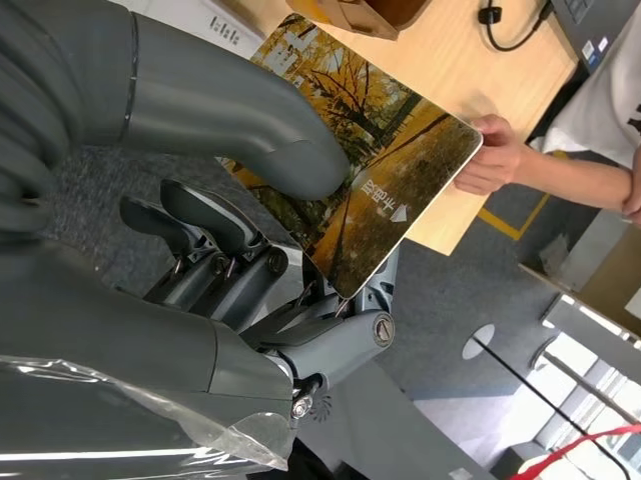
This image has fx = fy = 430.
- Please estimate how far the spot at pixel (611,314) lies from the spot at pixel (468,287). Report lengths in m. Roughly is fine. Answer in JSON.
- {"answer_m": 0.75}
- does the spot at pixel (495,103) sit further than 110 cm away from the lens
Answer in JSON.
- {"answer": false}
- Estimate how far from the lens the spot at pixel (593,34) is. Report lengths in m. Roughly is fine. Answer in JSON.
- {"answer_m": 0.55}
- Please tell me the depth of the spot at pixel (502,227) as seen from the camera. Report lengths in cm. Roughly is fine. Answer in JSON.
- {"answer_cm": 227}
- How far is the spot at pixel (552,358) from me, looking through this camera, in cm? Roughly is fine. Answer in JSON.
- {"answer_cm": 348}
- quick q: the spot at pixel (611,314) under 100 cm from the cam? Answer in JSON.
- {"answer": false}
